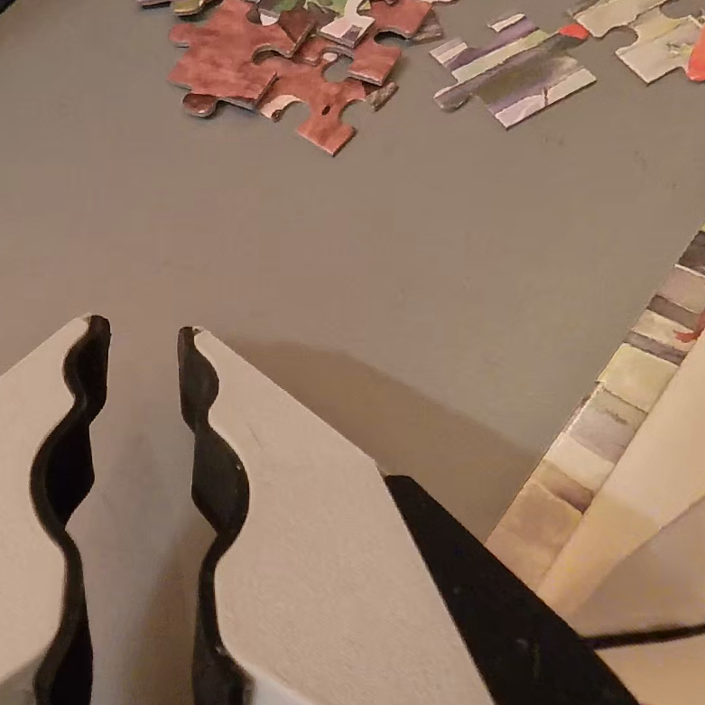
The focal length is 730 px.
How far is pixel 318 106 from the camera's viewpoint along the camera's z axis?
218 millimetres

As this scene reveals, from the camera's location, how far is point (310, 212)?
0.667ft

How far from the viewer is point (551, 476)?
180mm

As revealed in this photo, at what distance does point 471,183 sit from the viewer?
0.215 meters

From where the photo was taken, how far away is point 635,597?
143 mm

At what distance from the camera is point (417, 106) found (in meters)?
0.225

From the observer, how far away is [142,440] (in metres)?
0.166
